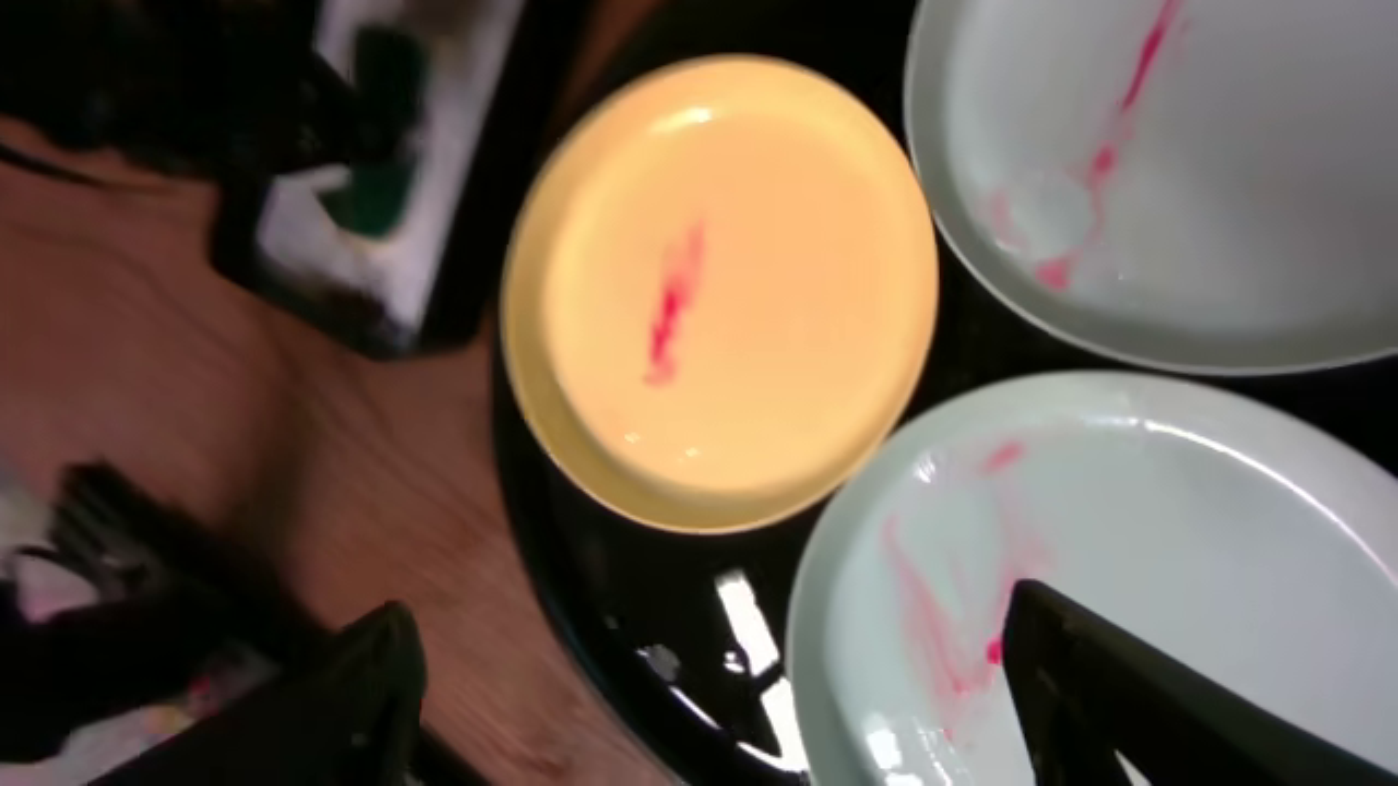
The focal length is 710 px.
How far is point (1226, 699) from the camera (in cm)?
6.3
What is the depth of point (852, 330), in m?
0.259
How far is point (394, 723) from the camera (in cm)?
8.9
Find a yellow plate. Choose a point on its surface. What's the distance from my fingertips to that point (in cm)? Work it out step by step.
Where the fingertips would meet: pixel (691, 650), depth ≈ 9.5 cm
Yellow plate: pixel (721, 298), depth ≈ 28.5 cm
Ahead = object depth − fingertip depth = 28.5 − 9.5 = 19.0 cm
Right of the fingertips ≈ 1.2 cm
Down from the fingertips ≈ -7.2 cm
Distance = √(ahead² + right² + down²) = √(19.0² + 1.2² + (-7.2)²) = 20.4 cm
